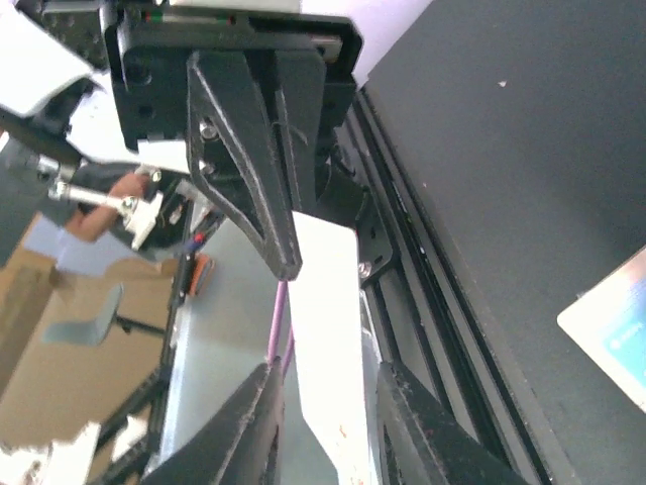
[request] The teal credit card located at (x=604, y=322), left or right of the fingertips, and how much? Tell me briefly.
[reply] Close to 153 mm right.
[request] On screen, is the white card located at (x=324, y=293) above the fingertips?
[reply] Yes.
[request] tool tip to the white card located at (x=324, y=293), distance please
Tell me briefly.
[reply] Approximately 30 mm.
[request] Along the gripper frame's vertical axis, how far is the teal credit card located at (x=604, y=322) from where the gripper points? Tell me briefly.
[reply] Move 62 mm down.
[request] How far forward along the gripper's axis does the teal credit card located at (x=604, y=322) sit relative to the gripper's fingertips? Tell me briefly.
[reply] Looks like 107 mm.
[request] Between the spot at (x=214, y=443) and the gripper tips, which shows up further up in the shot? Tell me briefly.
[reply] In the shot, the gripper tips appear further up.
